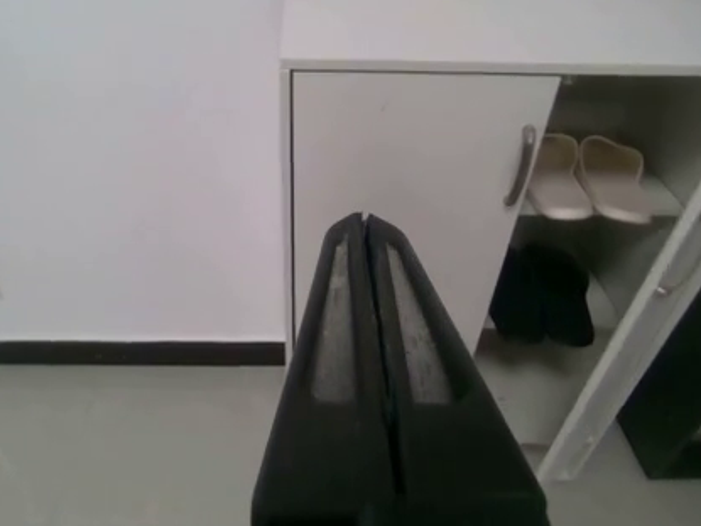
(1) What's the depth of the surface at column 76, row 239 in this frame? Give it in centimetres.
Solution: 101.7 centimetres
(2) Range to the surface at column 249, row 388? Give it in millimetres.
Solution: 1235 millimetres
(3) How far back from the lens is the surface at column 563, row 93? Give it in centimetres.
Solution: 91.1 centimetres
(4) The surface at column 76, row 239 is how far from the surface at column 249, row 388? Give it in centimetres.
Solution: 48.8 centimetres
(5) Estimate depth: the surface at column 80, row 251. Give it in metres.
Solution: 1.036 metres
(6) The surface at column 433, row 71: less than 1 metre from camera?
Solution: yes
